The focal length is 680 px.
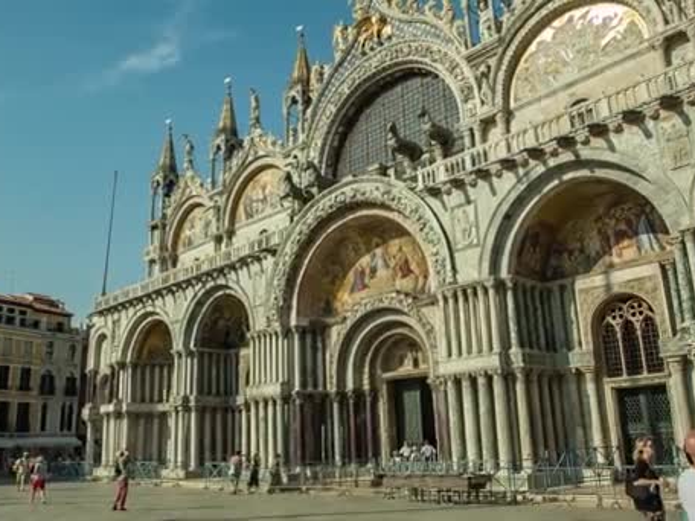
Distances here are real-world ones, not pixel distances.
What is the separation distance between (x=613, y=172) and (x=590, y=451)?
21.7 ft

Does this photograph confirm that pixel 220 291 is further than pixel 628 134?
Yes

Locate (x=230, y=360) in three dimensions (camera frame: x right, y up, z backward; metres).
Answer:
(-4.91, -4.20, -28.38)

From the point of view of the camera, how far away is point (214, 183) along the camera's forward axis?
3265cm

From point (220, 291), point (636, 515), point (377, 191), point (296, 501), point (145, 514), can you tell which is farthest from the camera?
point (220, 291)

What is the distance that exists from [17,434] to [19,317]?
26.9ft

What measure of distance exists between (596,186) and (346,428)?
1079 centimetres

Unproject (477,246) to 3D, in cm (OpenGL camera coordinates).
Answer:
(336, 37, -1769)

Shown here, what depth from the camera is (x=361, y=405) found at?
71.8ft

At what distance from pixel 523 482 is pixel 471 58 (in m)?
13.4

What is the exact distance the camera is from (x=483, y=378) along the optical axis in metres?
16.7

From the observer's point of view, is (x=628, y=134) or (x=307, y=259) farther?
(x=307, y=259)

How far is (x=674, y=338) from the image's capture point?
14.9m

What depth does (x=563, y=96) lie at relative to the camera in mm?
19847

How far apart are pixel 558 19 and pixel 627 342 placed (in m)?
9.85

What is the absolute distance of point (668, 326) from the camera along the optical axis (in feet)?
51.2

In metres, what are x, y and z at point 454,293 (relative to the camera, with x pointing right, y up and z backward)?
(2.81, -0.86, -17.90)

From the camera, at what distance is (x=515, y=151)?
17.1m

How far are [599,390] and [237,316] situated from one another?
15.8 metres

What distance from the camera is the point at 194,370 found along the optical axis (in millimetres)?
27312

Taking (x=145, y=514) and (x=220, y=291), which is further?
(x=220, y=291)

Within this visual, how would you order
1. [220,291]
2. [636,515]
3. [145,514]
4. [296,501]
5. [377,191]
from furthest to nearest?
1. [220,291]
2. [377,191]
3. [296,501]
4. [145,514]
5. [636,515]

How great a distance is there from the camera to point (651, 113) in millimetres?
14816
